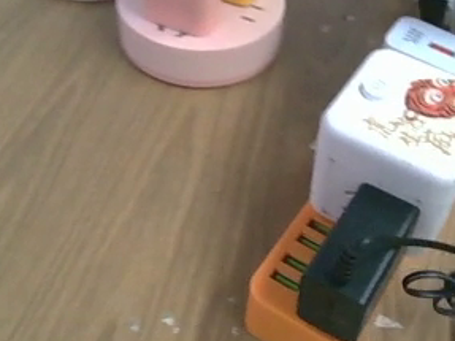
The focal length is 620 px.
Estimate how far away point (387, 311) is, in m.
0.288
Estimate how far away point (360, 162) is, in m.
0.235
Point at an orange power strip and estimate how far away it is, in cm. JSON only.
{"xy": [273, 322], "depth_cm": 25.4}
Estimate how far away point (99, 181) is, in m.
0.317
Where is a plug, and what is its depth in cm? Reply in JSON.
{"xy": [343, 283], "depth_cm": 21.4}
